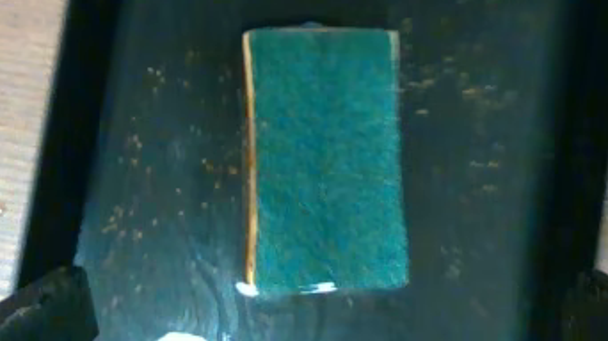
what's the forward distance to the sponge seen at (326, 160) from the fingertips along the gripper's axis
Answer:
About 97 mm.
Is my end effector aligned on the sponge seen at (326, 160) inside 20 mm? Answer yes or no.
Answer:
No.
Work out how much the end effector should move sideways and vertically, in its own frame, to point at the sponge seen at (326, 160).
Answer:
Left 1 mm / down 34 mm.
